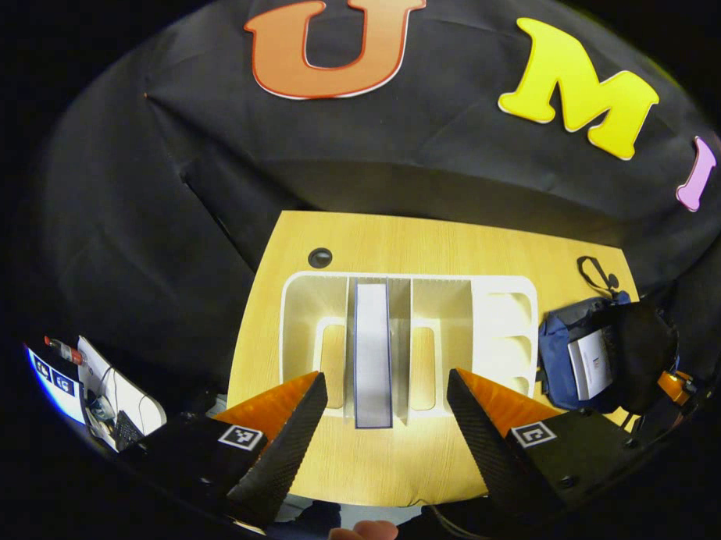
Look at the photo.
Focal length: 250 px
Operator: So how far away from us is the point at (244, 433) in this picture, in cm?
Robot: 6.7 cm.
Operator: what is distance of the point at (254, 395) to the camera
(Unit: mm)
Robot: 397 mm.
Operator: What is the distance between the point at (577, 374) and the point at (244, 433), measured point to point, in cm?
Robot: 58.5 cm.
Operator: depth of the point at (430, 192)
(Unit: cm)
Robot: 49.9 cm.
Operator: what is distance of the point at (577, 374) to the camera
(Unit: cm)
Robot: 32.8 cm.
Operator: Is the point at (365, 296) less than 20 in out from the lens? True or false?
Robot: True.
